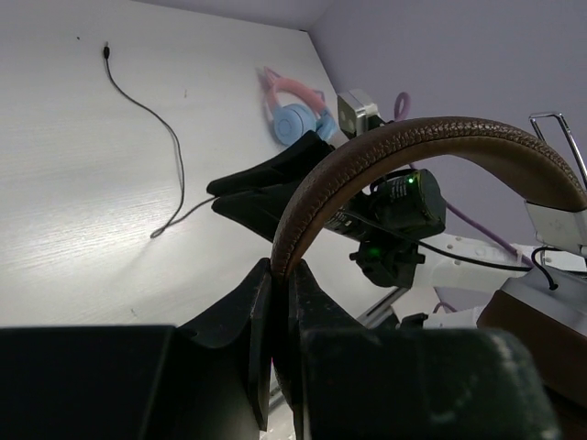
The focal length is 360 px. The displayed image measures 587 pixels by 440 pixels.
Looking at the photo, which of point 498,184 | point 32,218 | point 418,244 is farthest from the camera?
point 498,184

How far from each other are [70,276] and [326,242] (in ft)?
1.489

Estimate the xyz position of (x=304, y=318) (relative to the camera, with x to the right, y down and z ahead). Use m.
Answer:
(0.002, 0.022, 0.084)

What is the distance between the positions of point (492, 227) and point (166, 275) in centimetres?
68.8

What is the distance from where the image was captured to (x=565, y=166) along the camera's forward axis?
0.133 m

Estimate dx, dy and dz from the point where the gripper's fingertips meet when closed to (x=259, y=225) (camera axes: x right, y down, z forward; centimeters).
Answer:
(-3.0, -1.5, 20.0)

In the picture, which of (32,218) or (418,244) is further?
(32,218)

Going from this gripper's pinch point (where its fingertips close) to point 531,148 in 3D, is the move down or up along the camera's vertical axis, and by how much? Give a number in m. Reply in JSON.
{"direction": "up", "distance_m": 0.043}

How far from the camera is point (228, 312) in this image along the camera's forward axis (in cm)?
8.8

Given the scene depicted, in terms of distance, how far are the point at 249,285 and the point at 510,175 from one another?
11.2 centimetres

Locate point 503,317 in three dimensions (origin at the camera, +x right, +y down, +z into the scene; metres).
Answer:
(0.098, 0.044, 0.168)

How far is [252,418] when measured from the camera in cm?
7.7

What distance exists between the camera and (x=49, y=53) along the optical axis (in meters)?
0.505

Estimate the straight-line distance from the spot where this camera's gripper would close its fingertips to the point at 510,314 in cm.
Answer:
10.9

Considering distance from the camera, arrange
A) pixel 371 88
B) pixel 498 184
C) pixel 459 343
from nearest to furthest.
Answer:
pixel 459 343, pixel 498 184, pixel 371 88

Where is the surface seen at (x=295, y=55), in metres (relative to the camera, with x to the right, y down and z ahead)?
(-0.001, -0.424, 0.891)

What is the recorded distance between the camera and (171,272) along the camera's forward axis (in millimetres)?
513

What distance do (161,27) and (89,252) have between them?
0.445 meters

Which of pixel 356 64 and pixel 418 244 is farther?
pixel 356 64

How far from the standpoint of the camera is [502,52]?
0.695 m

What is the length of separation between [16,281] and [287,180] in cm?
32.5

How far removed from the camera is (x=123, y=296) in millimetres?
462

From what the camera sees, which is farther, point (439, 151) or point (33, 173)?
point (33, 173)

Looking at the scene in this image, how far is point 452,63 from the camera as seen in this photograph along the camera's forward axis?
75.9cm

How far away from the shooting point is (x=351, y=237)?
0.424m

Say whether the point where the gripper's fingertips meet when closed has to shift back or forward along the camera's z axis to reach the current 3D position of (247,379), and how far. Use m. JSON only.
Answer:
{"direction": "back", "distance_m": 0.083}

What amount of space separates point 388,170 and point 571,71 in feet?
2.411
